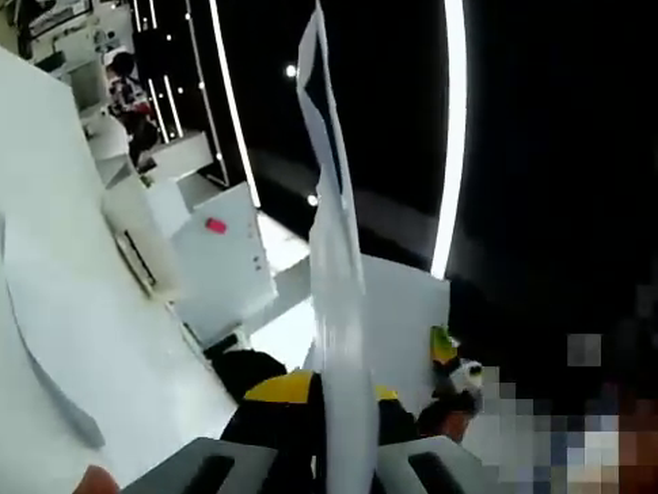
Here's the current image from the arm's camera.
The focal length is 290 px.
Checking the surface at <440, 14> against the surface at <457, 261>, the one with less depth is the surface at <440, 14>.
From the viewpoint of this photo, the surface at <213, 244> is 1.32 meters away.
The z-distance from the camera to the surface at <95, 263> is 0.37 meters.
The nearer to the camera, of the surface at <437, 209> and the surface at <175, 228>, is the surface at <175, 228>.
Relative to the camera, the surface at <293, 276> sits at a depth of 3.75 meters.
